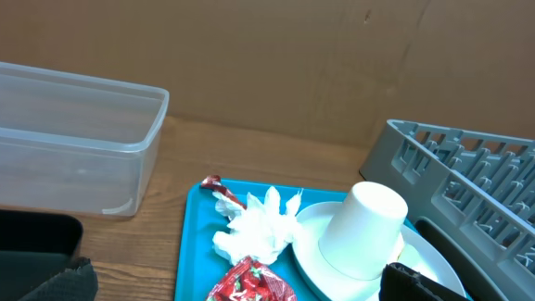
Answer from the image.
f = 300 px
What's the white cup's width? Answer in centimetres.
6.7

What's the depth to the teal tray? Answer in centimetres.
29.5

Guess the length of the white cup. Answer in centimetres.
10.0

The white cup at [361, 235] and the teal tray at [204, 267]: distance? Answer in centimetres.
15.9

